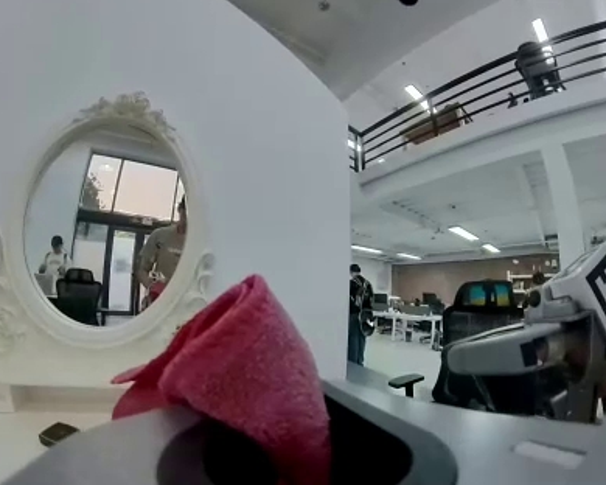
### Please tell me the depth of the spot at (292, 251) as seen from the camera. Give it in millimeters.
~917 mm

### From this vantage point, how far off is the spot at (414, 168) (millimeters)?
~3020 mm

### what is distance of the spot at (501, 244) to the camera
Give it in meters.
~5.314 m

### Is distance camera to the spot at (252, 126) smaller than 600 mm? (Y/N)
N

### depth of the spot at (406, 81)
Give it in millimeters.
~4133 mm

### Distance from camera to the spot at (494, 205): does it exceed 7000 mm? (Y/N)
N

